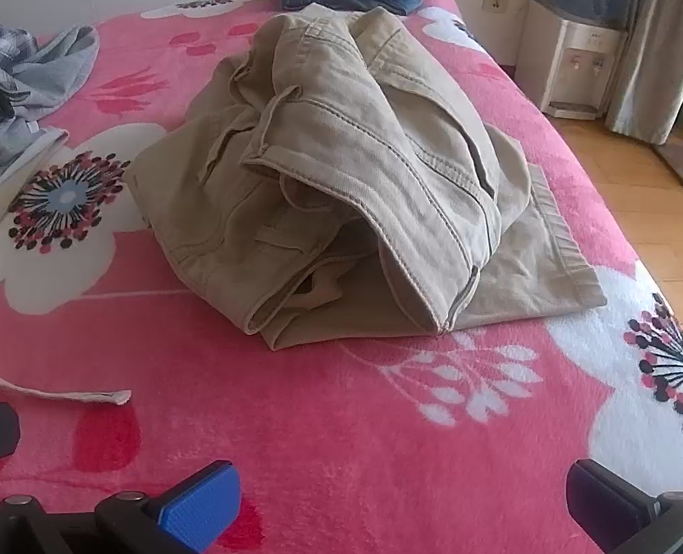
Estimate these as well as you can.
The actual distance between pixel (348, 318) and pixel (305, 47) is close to seventeen centimetres.
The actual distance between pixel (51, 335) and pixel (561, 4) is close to one hundred seventy centimetres.
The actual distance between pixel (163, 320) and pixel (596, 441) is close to twenty-eight centimetres.
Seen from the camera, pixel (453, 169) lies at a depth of thirty-one centimetres.
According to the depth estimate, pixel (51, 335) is thirty-three centimetres from the camera.
